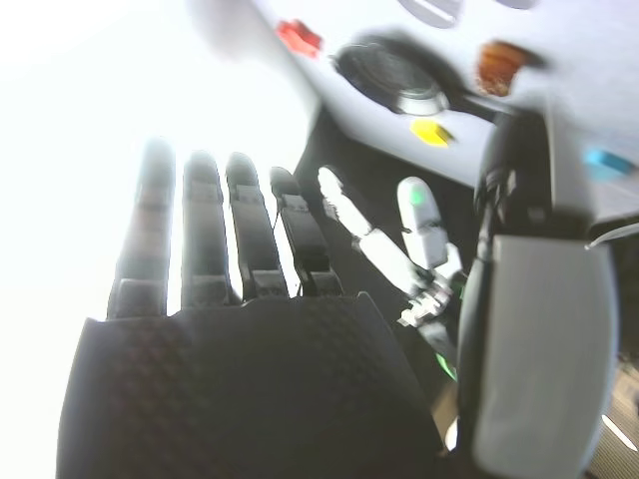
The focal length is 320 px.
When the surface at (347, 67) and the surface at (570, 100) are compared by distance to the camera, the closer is the surface at (570, 100).
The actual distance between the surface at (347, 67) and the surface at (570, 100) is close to 26.0 cm.
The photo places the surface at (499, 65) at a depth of 26.8 cm.
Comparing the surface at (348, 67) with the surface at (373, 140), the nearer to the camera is the surface at (348, 67).
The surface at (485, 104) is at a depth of 36.1 cm.
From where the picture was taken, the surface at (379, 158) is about 76.9 cm away.
